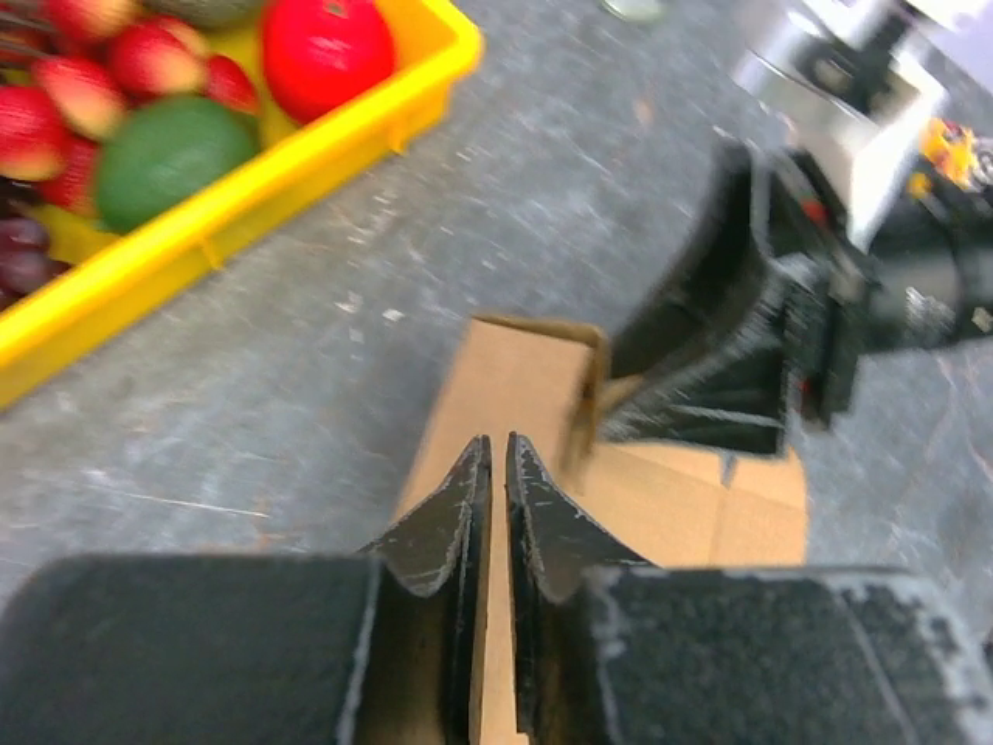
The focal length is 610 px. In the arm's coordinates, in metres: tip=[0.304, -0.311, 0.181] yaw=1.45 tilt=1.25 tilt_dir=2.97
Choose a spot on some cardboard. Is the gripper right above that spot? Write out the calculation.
Cardboard: pixel (525, 376)
Going straight down, the gripper lands at: (451, 537)
Offset right in the picture ≈ 0.020 m
Offset up in the picture ≈ 0.048 m
Picture right, in the arm's axes = (cos(yaw), sin(yaw)) = (cos(1.45), sin(1.45)) = (0.121, 0.993)
Picture up, in the arm's axes = (-sin(yaw), cos(yaw)) = (-0.993, 0.121)
Move = offset right × picture right + offset up × picture up = 0.020 × (0.121, 0.993) + 0.048 × (-0.993, 0.121) = (-0.045, 0.026) m
Goal = tip + move = (0.304, -0.311) + (-0.045, 0.026) = (0.259, -0.285) m
Distance to move = √((-0.045)² + 0.026²) = 0.052 m
Lined up (within 0.02 m)? 0.052 ≥ 0.02, so no
